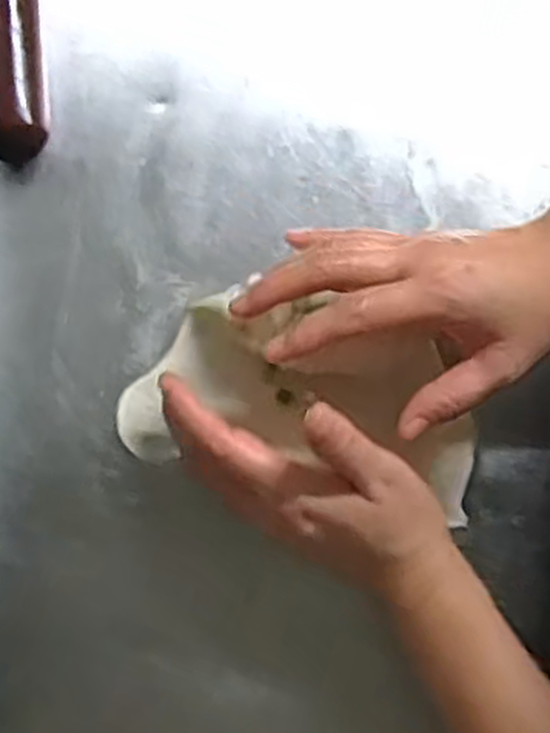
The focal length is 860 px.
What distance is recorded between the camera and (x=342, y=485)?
0.40 meters

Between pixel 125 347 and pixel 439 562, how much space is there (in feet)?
0.65

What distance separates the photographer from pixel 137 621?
467mm

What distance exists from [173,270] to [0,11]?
0.608ft

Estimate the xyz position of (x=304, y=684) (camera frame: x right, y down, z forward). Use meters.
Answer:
(0.013, 0.159, 0.466)

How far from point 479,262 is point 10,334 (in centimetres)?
25.6

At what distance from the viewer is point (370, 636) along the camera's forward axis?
0.47 metres

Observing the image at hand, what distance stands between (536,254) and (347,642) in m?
0.22

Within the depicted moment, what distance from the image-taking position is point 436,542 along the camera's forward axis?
40.7 centimetres

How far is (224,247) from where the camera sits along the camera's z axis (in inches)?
19.53

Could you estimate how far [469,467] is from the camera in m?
0.49

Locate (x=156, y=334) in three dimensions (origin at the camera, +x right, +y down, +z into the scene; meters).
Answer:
(-0.067, -0.019, 0.483)

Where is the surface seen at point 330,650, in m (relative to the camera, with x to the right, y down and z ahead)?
(0.027, 0.143, 0.468)

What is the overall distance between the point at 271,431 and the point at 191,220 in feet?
0.43

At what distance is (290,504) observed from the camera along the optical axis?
0.40m

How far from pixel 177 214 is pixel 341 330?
0.16 meters

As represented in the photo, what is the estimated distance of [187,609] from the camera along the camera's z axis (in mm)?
470

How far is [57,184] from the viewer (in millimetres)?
499
